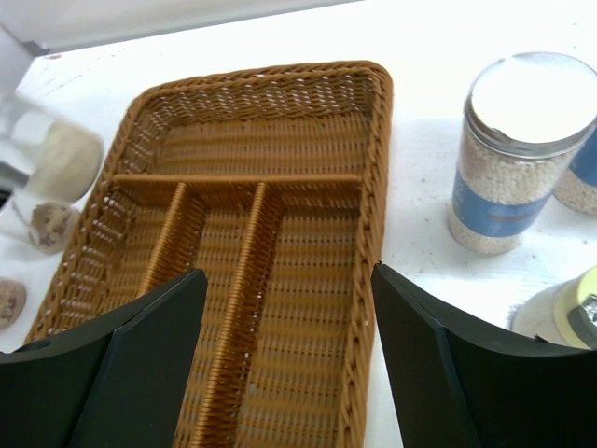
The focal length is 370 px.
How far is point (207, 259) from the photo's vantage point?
1.190ft

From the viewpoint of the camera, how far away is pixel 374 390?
27.7cm

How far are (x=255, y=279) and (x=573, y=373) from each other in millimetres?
273

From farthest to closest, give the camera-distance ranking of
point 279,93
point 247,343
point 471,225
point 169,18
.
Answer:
point 169,18, point 279,93, point 247,343, point 471,225

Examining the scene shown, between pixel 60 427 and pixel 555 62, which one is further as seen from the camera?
pixel 555 62

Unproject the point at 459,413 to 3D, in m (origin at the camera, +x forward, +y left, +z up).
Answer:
(0.068, -0.030, -0.035)

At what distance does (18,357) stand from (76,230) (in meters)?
0.341

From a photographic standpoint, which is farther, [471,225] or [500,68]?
[471,225]

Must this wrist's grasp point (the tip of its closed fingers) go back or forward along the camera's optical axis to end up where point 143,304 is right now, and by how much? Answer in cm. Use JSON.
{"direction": "back", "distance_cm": 4.6}

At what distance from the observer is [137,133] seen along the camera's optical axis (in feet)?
1.351

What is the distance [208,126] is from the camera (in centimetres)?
43.6

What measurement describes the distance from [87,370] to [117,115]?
53.6 centimetres

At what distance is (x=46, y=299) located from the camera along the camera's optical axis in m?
0.330

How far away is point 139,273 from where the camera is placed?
376mm

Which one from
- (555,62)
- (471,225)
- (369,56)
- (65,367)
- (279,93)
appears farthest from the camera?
(369,56)

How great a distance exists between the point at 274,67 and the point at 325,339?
0.266 m

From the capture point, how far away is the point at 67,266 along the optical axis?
34.2 centimetres

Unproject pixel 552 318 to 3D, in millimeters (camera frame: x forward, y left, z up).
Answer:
(198, -138, -50)

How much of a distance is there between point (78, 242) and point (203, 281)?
26.6 cm

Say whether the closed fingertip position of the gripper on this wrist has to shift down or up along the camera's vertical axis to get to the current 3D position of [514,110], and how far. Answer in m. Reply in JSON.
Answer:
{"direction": "up", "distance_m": 0.076}

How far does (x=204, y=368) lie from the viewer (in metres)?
0.315

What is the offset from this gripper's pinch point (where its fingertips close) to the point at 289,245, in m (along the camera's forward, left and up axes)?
(0.192, 0.005, 0.003)

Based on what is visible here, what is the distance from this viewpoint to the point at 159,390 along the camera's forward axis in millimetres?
102

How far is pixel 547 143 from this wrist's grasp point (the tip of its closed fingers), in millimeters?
133

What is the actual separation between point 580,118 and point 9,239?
1.964 feet

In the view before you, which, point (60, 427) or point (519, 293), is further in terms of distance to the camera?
point (519, 293)

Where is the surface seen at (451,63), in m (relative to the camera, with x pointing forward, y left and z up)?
(0.386, -0.160, 0.173)
